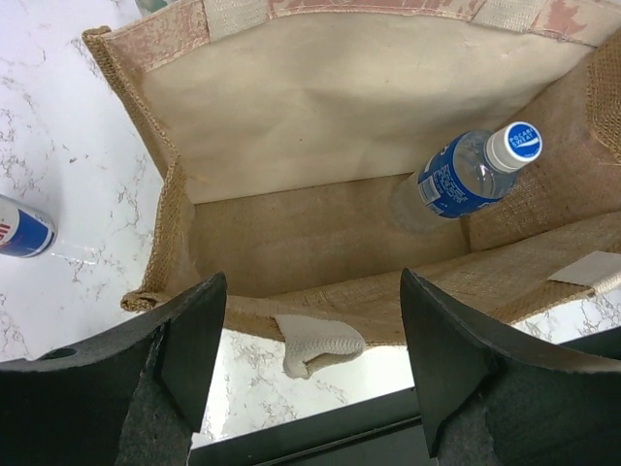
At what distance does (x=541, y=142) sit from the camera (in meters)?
0.264

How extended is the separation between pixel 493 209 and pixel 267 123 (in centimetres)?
23.4

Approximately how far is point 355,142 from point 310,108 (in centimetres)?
7.3

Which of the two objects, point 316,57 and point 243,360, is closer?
point 316,57

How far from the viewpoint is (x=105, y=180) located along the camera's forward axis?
418mm

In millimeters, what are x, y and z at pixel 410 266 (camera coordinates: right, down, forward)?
(111, 37, 445)

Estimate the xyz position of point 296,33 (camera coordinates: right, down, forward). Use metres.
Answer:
(-0.013, -0.133, 0.250)

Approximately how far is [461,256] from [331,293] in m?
0.163

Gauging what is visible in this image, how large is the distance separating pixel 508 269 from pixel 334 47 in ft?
0.664

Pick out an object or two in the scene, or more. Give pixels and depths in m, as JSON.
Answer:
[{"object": "can", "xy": [21, 228], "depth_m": 0.341}, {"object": "blue-label bottle", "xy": [466, 175], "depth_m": 0.294}]

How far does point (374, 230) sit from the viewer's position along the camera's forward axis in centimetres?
44.8

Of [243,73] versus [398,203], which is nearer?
[243,73]

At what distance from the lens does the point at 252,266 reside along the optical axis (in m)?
0.420

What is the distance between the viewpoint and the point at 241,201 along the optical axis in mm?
430

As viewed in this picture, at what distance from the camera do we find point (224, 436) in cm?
39.1

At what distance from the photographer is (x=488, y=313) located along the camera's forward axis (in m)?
0.215

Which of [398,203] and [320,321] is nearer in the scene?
[320,321]

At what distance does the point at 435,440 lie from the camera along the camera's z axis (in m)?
0.107
